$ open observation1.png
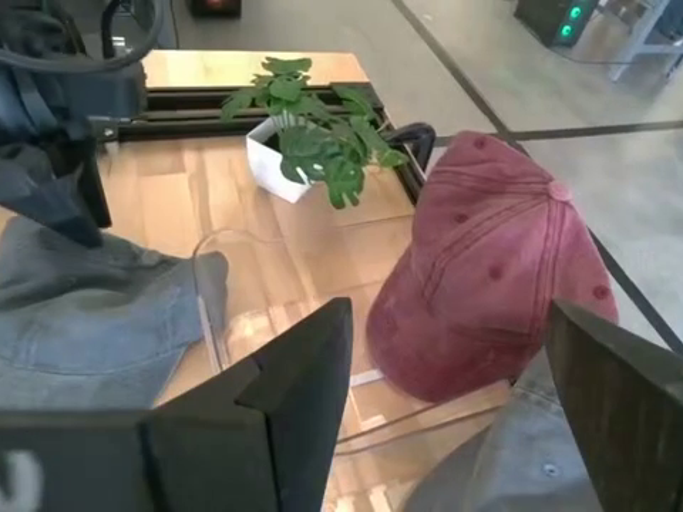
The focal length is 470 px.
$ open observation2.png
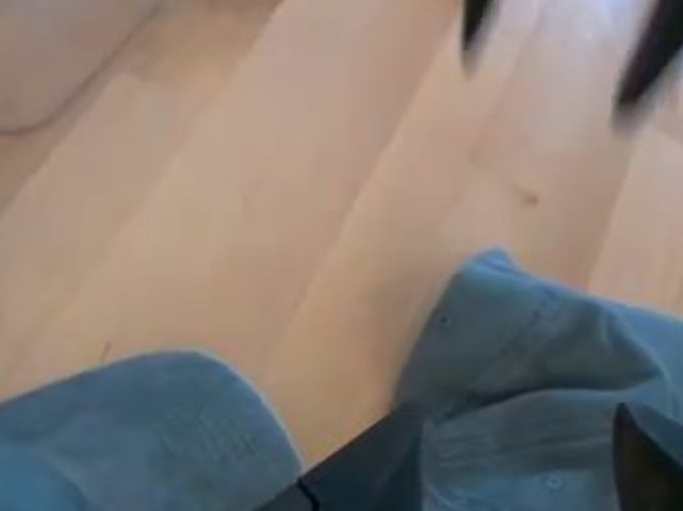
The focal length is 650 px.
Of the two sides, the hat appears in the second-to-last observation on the right.
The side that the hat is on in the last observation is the left.
